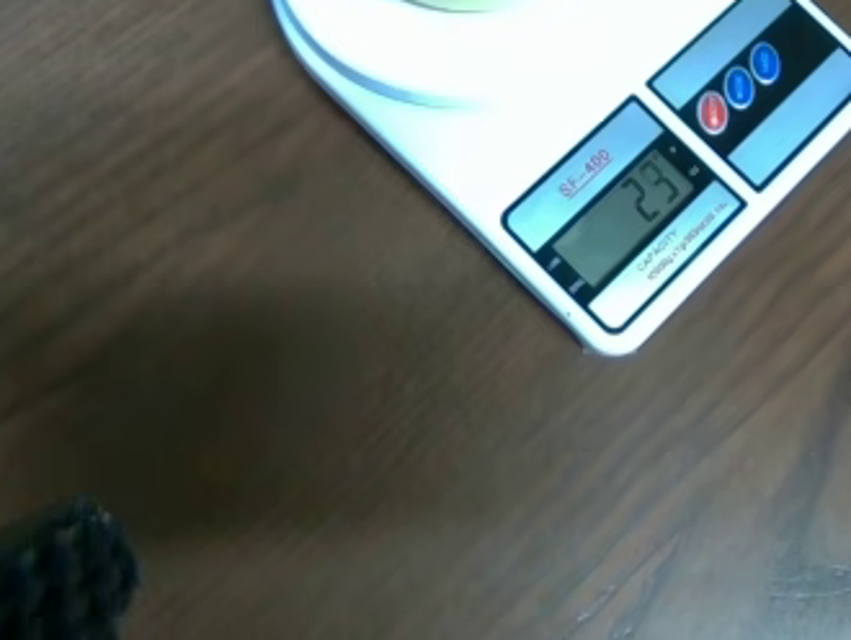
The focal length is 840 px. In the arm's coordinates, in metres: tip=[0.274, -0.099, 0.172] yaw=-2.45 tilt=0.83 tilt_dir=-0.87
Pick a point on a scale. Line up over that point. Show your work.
Scale: pixel (468, 76)
Spot straight below the gripper: (523, 573)
Error right in the image ~ -0.021 m
Error up in the image ~ 0.159 m
Image right, in the arm's axes = (cos(yaw), sin(yaw)) = (cos(-2.45), sin(-2.45)) = (-0.770, -0.638)
Image up, in the arm's axes = (-sin(yaw), cos(yaw)) = (0.638, -0.770)
Move = error right * image right + error up * image up = -0.021 * (-0.770, -0.638) + 0.159 * (0.638, -0.770) = (0.118, -0.109) m
Target = tip + move = (0.274, -0.099) + (0.118, -0.109) = (0.392, -0.208) m
Distance to move = sqrt(0.118**2 + (-0.109)**2) = 0.161 m
Already lined up (within 0.02 m)? 0.161 >= 0.02, so no
